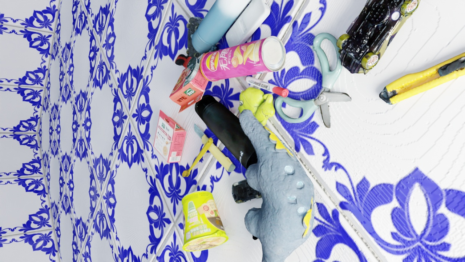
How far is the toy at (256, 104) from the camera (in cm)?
71.6
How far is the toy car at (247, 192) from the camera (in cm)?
72.9
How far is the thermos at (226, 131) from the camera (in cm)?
76.7
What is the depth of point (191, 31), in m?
0.884
